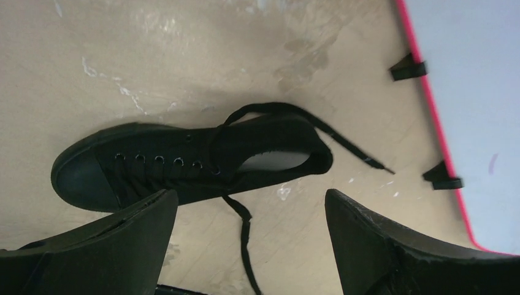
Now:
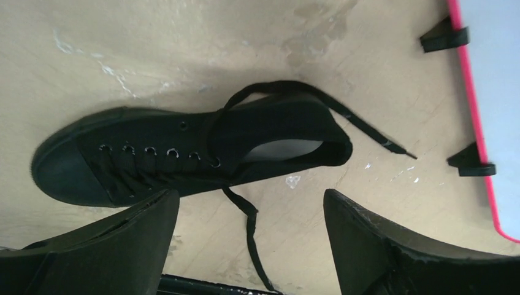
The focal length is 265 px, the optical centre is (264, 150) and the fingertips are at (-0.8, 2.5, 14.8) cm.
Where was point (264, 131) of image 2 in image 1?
[258, 143]
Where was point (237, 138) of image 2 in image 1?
[235, 149]
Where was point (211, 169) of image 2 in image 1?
[211, 176]
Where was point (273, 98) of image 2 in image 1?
[265, 117]
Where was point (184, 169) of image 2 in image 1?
[188, 176]
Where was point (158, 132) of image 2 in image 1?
[167, 143]
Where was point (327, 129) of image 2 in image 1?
[313, 143]
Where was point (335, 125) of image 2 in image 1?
[320, 141]
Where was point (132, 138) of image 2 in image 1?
[143, 148]
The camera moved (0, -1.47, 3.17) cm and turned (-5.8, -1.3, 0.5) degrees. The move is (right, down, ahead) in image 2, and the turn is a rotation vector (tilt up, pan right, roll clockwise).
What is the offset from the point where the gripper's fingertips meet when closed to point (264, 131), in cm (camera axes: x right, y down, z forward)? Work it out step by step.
Match in image 1: (258, 143)
Lens distortion: small
Corrected for the turn = (258, 143) rotated by (5.8, 1.3, -0.5) degrees = (264, 116)
Disparity in y = 116 - 131 = -15 px
Pixels from centre = 116 - 150 = -34 px
Depth = (focal length * move down - pixels from centre * move ahead) / disparity = (265 * (-1.47) - (-34) * 3.17) / (-15) = (-389.55 - (-107.78)) / (-15) = -281.77 / (-15) = 18.8 cm
Right of the camera = (x - centre x) * depth / focal length = (264 - 264) * 18.8 / 265 = 0.0 cm
Down from the camera = (y - centre y) * depth / focal length = (131 - 150) * 18.8 / 265 = -1.3 cm
From the fingertips = (right, down, depth) - fingertips = (0.0, -1.3, 18.8) - (-0.8, 2.5, 14.8) = (0.8, -3.8, 4.0) cm
Would closing now pinch that exact spot? no
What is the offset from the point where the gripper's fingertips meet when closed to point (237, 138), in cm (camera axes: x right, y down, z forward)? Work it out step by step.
Match in image 1: (235, 149)
Lens distortion: small
Corrected for the turn = (235, 149) rotated by (5.8, 1.3, -0.5) degrees = (241, 122)
Disparity in y = 122 - 138 = -16 px
Pixels from centre = 122 - 150 = -28 px
Depth = (focal length * move down - pixels from centre * move ahead) / disparity = (265 * (-1.47) - (-28) * 3.17) / (-16) = (-389.55 - (-88.76)) / (-16) = -300.79 / (-16) = 18.8 cm
Right of the camera = (x - centre x) * depth / focal length = (237 - 264) * 18.8 / 265 = -1.9 cm
Down from the camera = (y - centre y) * depth / focal length = (138 - 150) * 18.8 / 265 = -0.9 cm
From the fingertips = (right, down, depth) - fingertips = (-1.9, -0.9, 18.8) - (-0.8, 2.5, 14.8) = (-1.1, -3.4, 4.0) cm
Would closing now pinch that exact spot? no
